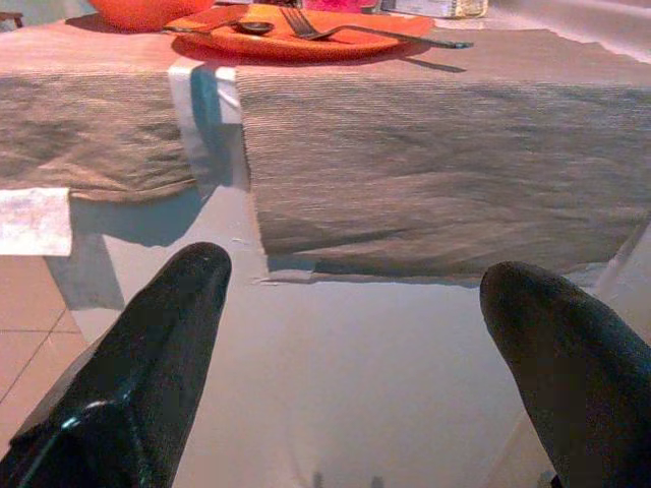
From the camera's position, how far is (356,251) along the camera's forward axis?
1.197 feet

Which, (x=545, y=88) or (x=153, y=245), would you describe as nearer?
(x=545, y=88)

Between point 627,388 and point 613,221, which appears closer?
point 627,388

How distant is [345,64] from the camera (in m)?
0.29

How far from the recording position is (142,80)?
275 mm

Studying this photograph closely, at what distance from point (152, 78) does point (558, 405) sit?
29.1cm

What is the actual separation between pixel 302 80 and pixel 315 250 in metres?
0.14

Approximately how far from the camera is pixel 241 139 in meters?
0.30

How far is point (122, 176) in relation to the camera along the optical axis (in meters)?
0.31

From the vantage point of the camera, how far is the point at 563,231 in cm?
35.9

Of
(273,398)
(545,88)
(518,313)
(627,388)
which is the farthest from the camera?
(273,398)

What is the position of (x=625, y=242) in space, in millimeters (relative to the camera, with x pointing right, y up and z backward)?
(262, 0, -367)

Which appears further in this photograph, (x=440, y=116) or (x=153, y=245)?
(x=153, y=245)

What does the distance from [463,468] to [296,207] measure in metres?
0.57

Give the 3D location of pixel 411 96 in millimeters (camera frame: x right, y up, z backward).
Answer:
(56, 100, -283)

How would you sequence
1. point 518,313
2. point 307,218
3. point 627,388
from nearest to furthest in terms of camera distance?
point 627,388, point 518,313, point 307,218

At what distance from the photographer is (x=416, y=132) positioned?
0.976 ft

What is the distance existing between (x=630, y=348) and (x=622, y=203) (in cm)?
33.7

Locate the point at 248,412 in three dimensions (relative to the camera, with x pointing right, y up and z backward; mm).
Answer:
(-109, -228, -559)

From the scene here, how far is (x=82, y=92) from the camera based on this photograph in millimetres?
276

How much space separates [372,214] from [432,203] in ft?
0.16

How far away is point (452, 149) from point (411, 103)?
49 millimetres

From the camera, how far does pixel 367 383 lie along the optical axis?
1.697 feet
